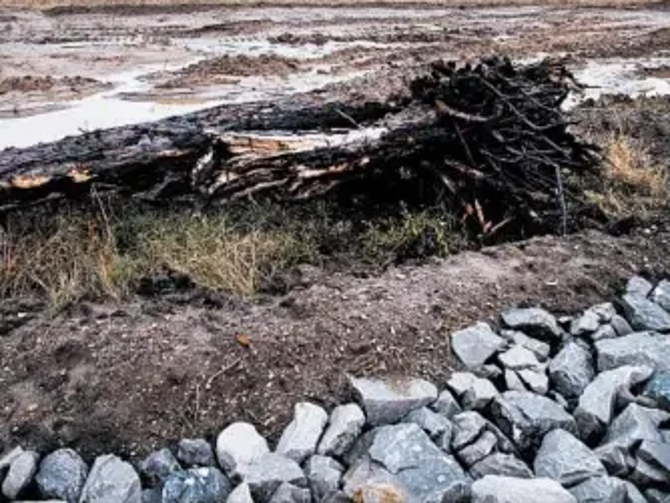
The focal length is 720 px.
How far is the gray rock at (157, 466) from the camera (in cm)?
286.5
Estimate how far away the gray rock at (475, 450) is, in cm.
299.5
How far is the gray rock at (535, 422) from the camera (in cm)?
316.6
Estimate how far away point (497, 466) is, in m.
2.924
